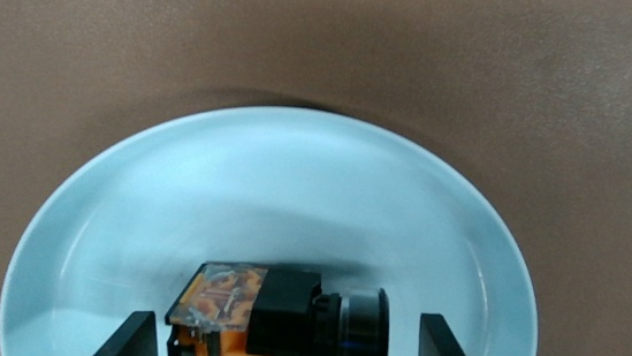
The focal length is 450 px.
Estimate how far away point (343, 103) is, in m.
0.150
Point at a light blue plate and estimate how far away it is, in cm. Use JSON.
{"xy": [324, 191], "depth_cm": 15.4}
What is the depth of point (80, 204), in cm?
14.6
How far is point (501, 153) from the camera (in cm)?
15.7
